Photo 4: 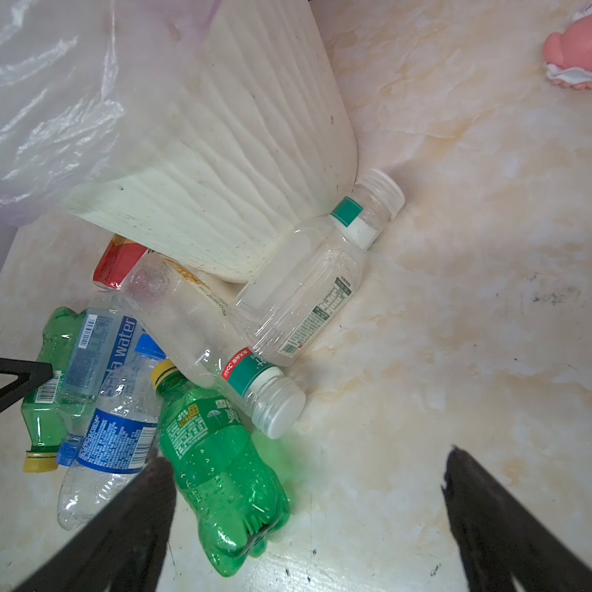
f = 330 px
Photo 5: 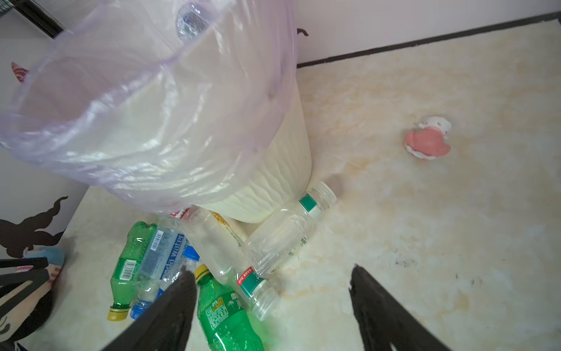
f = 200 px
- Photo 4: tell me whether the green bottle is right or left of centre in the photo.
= left
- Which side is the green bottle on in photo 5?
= left
